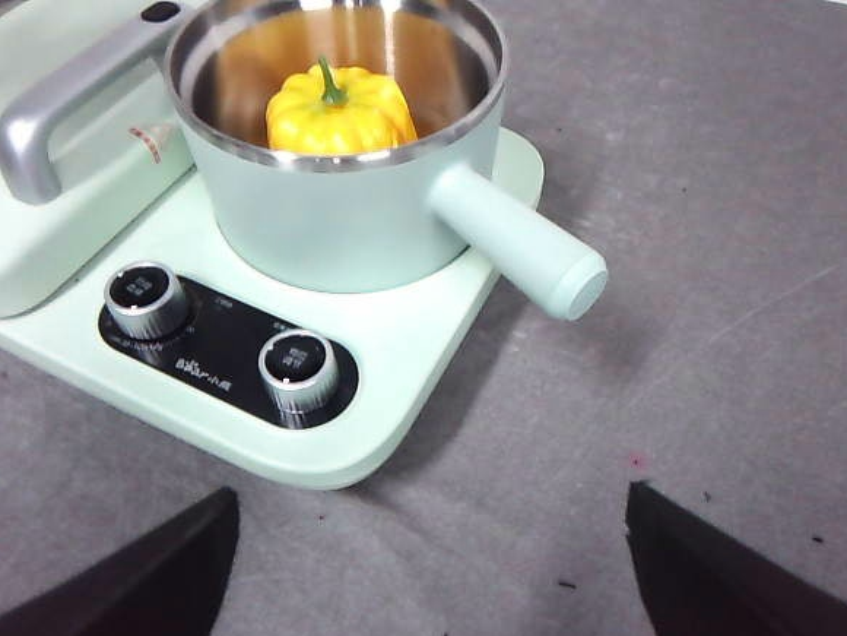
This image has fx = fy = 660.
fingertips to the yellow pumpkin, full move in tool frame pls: left 0.047 metres, then up 0.063 metres, then forward 0.253 metres
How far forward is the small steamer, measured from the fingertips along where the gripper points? 0.181 metres
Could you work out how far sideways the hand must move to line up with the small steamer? left 0.036 metres
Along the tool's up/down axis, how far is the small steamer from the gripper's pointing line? up 0.027 metres
